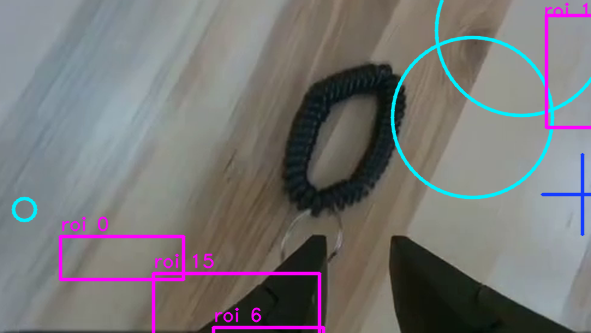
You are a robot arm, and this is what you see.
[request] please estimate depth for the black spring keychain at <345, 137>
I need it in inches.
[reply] 5.8 inches
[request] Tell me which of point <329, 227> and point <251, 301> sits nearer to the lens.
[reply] point <251, 301>
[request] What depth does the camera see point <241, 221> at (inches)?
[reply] 5.4 inches
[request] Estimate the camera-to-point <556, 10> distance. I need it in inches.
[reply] 6.7 inches
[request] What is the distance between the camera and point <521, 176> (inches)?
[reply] 6.5 inches
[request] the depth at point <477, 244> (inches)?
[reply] 6.2 inches
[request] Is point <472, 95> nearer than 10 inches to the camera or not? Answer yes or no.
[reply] yes
